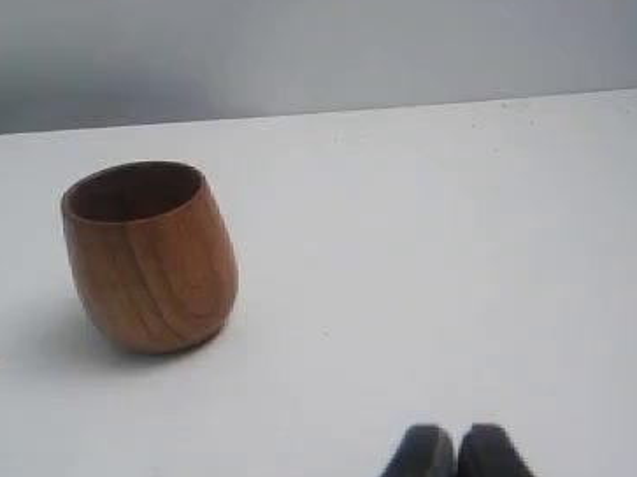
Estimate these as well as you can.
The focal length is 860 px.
1. The wooden cup — how wide is it in reality?
A: 14.3 centimeters B: 3.6 centimeters C: 7.2 centimeters
C: 7.2 centimeters
